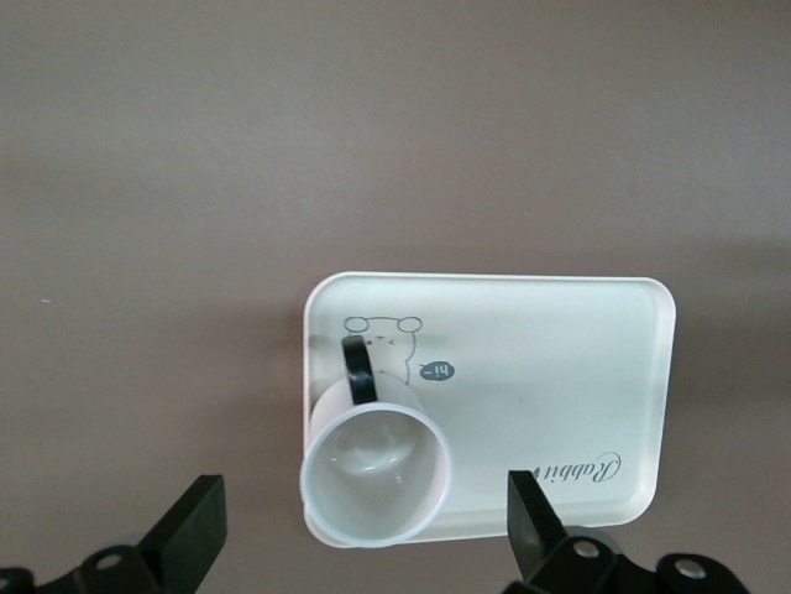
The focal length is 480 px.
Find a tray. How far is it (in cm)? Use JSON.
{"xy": [539, 374], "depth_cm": 39.8}
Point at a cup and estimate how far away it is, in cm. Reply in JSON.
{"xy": [377, 469], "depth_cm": 36.6}
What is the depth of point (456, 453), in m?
0.395
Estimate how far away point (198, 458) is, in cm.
35.9
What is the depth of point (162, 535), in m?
0.115
